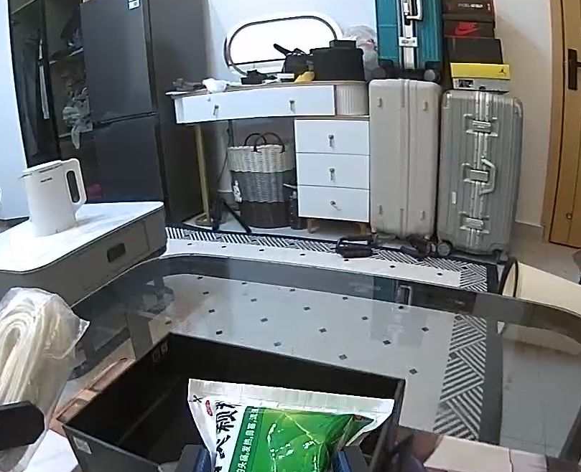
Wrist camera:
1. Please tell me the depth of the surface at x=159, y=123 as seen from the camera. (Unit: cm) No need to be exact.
222cm.
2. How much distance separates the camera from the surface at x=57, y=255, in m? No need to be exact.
1.05m.
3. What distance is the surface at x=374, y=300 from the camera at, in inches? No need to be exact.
21in.
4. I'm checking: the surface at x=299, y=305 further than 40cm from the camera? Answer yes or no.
Yes.
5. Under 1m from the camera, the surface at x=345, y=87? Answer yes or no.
No.
